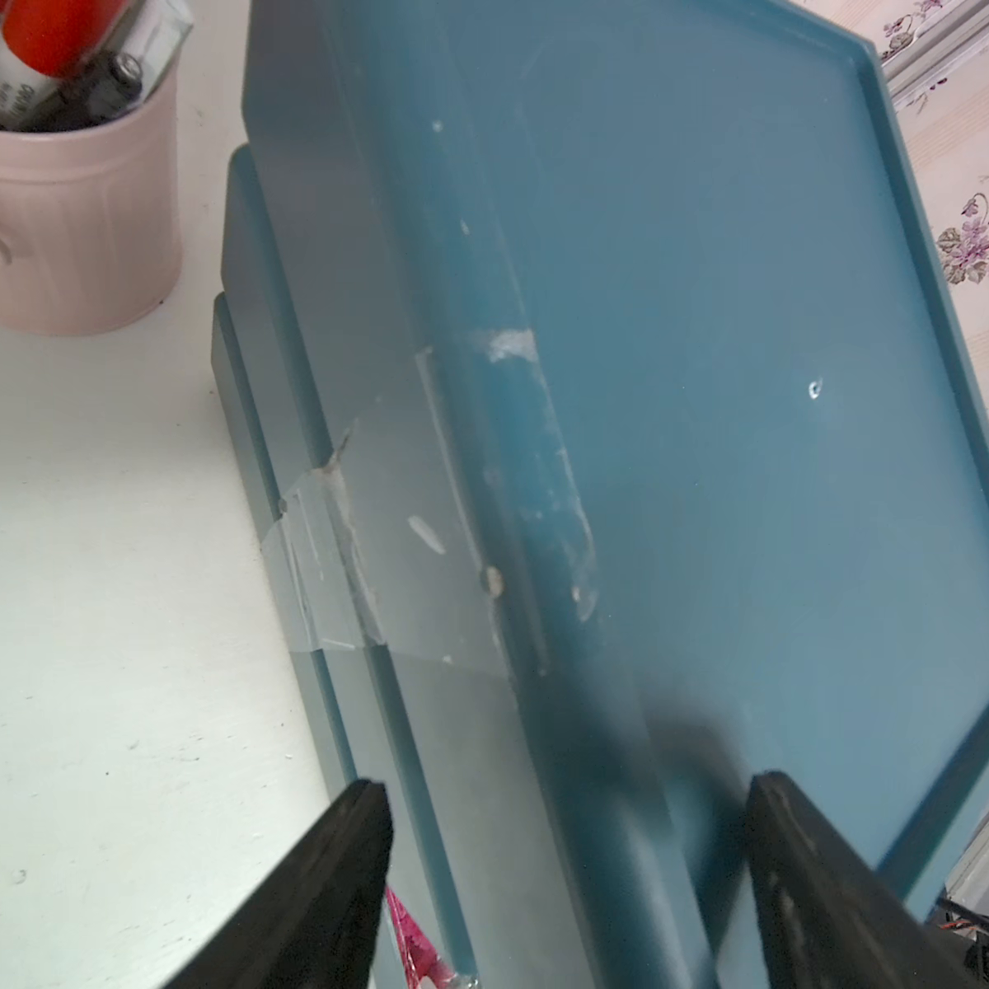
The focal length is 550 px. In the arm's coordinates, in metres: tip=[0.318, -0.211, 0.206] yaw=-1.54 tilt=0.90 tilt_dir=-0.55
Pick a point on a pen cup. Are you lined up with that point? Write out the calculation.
Pen cup: at (33, 224)
Going straight down, the gripper lands at: (570, 800)
Offset right in the image ≈ -0.112 m
Offset up in the image ≈ 0.141 m
Image right, in the arm's axes = (cos(yaw), sin(yaw)) = (cos(-1.54), sin(-1.54)) = (0.031, -1.000)
Image up, in the arm's axes = (-sin(yaw), cos(yaw)) = (1.000, 0.031)
Move = offset right × image right + offset up × image up = -0.112 × (0.031, -1.000) + 0.141 × (1.000, 0.031) = (0.138, 0.116) m
Target = tip + move = (0.318, -0.211) + (0.138, 0.116) = (0.456, -0.095) m
Distance to move = √(0.138² + 0.116²) = 0.180 m
Lined up (within 0.02 m)? 0.180 ≥ 0.02, so no
